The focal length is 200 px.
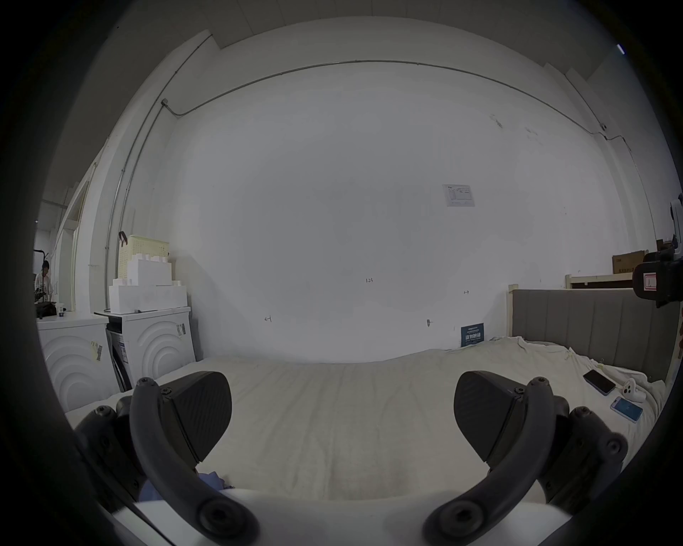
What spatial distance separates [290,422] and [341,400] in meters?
0.22

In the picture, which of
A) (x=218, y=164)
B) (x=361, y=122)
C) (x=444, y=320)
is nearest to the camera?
(x=444, y=320)

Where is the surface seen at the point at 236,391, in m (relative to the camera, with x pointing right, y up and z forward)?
(-0.454, -0.505, 0.693)

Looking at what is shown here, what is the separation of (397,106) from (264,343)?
2.04 m

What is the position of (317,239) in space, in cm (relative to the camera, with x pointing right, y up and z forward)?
(-14.9, 20.5, 120.2)

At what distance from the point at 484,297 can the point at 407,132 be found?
1.28 meters

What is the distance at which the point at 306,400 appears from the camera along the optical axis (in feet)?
2.17

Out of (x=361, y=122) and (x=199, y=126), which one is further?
(x=199, y=126)

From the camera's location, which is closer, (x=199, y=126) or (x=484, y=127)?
(x=484, y=127)

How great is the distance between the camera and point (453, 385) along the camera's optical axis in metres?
0.63

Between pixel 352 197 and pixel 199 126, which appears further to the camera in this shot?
pixel 199 126

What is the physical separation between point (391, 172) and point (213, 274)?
4.643 feet

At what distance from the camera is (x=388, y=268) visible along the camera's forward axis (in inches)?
45.54

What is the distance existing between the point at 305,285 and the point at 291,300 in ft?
0.41

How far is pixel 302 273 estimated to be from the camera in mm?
1198

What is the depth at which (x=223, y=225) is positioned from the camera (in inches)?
50.06

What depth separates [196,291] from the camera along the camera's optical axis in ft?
4.15

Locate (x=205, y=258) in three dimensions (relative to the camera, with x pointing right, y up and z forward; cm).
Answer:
(-101.7, 11.2, 127.3)

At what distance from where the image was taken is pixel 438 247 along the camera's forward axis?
1138 mm

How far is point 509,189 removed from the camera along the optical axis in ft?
3.63

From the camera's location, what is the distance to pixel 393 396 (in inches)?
25.43

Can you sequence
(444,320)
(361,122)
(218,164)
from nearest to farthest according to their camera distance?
(444,320)
(361,122)
(218,164)

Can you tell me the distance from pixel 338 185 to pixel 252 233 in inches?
25.55
